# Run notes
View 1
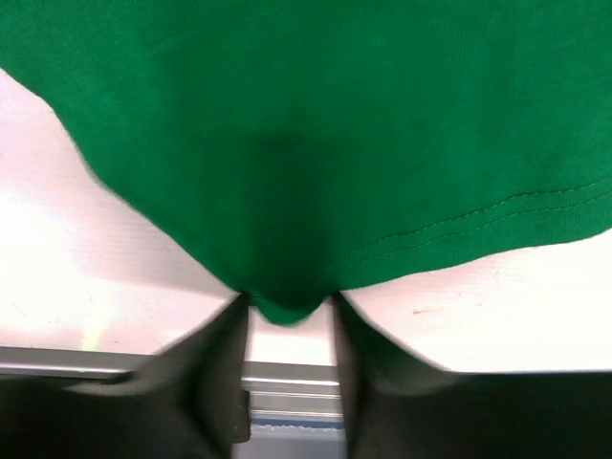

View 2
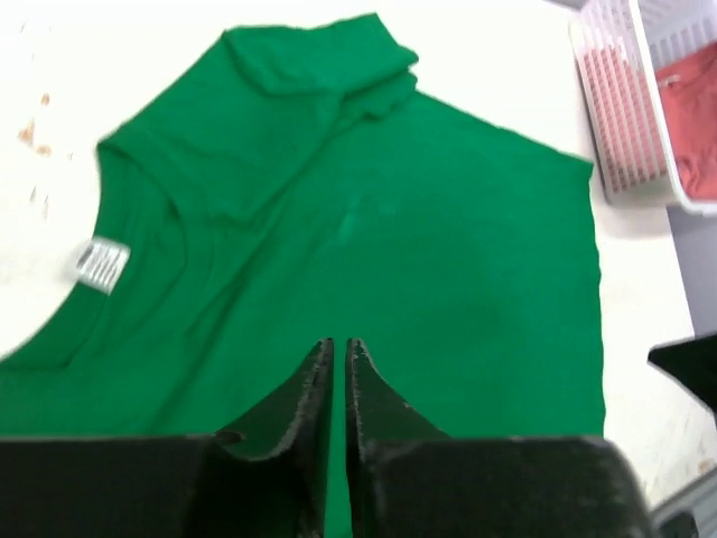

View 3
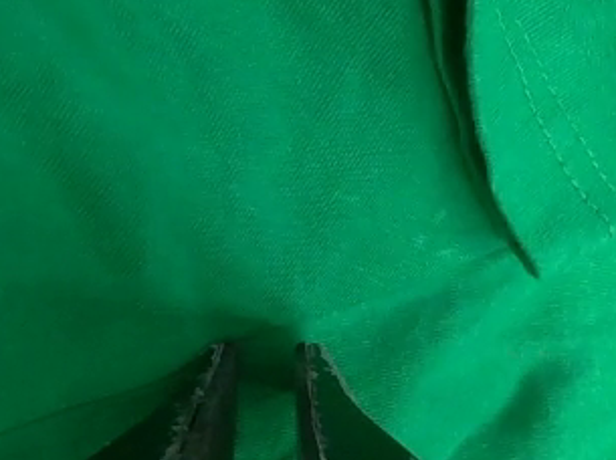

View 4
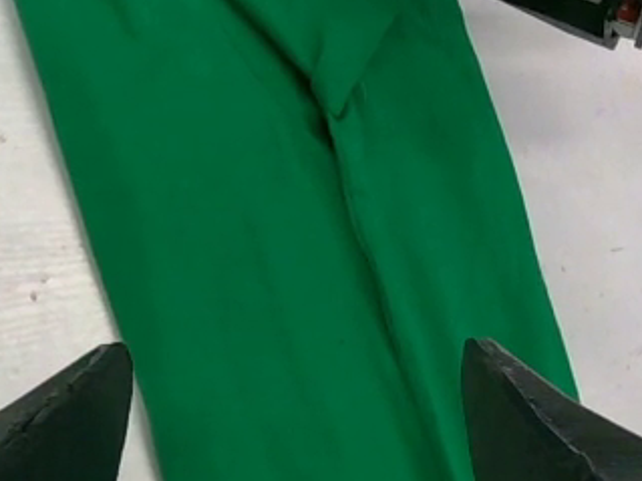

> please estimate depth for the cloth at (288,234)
32.9 cm.
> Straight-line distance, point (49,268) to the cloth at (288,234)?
9.6 cm.
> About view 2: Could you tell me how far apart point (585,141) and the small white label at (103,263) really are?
59.7 cm.
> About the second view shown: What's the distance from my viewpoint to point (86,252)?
29.3 cm.
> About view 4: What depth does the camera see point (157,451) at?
28.8 cm.
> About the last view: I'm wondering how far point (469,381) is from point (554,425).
4.3 cm.
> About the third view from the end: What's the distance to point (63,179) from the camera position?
29.9 cm.
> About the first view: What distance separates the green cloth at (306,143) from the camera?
9.7 cm.
